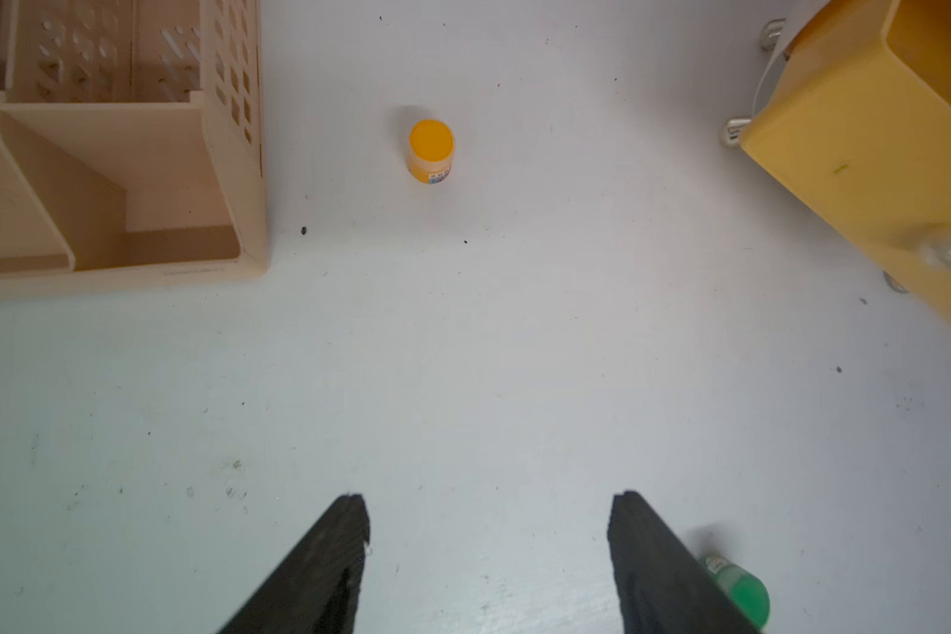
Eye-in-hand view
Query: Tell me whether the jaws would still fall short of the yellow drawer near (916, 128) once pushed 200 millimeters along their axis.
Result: No
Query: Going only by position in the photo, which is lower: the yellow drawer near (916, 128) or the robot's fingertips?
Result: The robot's fingertips
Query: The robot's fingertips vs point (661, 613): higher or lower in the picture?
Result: Higher
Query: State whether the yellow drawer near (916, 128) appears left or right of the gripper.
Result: Right
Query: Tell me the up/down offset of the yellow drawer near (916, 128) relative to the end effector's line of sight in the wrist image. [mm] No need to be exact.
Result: Up by 61 millimeters
